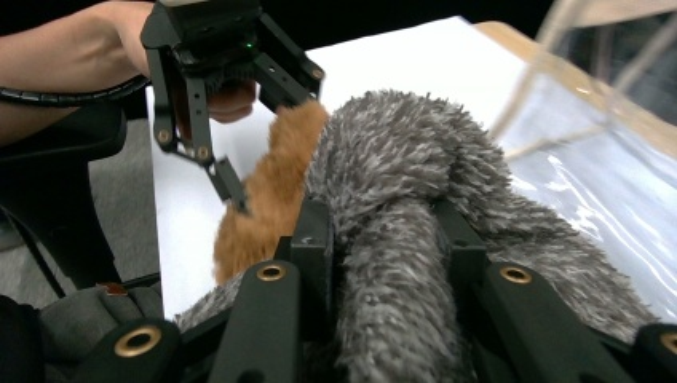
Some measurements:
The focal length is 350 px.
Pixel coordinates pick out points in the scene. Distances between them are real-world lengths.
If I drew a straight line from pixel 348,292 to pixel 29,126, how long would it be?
391 millimeters
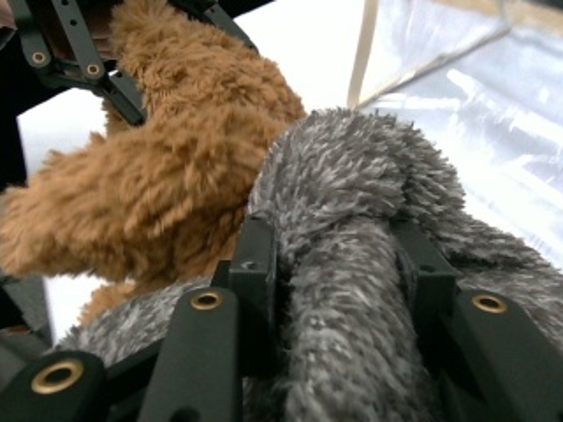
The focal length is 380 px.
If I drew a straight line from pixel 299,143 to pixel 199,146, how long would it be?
64 millimeters
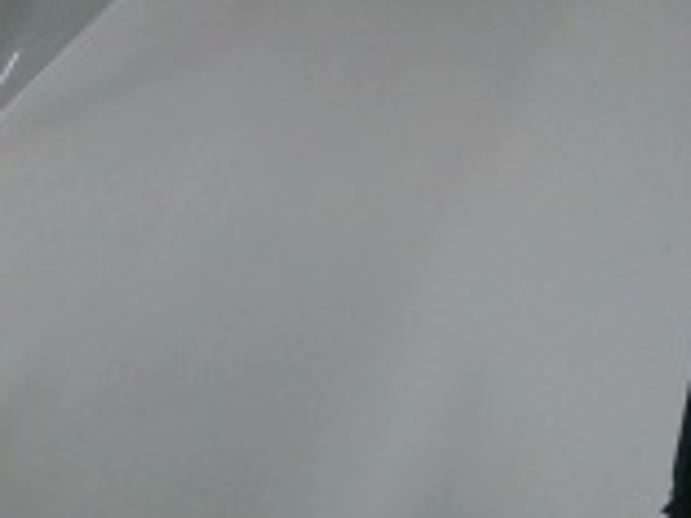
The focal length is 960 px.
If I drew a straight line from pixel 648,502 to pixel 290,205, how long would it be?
105 millimeters
